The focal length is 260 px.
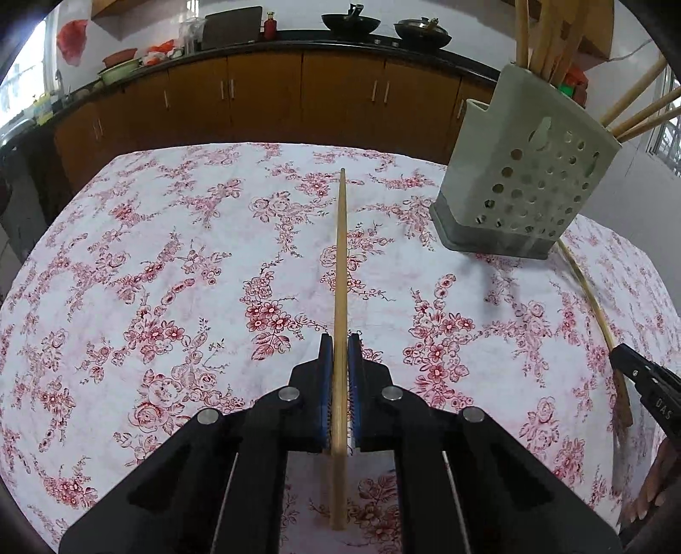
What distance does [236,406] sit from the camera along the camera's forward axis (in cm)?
10.4

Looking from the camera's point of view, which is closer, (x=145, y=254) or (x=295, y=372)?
(x=295, y=372)

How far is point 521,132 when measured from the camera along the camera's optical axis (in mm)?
108

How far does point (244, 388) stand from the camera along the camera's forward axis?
11.0cm

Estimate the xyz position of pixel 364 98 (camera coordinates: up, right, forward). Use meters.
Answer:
(0.839, 0.118, 1.027)

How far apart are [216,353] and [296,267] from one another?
0.071m

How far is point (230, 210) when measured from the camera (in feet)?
0.623

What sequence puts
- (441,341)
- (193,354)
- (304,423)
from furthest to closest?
(441,341) > (193,354) > (304,423)

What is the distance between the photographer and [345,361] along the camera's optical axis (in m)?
0.113

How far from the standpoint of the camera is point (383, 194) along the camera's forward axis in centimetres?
22.2

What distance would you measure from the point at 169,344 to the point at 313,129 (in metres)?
1.299

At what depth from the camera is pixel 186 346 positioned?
118mm

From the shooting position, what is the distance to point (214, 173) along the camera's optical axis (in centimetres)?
22.6

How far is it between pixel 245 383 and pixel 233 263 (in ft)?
0.256

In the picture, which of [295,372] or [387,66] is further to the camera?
[387,66]

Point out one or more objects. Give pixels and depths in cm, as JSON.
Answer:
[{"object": "pale green perforated utensil holder", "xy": [523, 170], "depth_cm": 12.9}, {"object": "wooden chopstick", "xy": [341, 255], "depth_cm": 16.4}, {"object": "table", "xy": [127, 255], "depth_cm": 15.1}]

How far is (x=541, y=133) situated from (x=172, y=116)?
162.3 centimetres

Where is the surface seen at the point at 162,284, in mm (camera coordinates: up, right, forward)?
(-5, -112, 140)
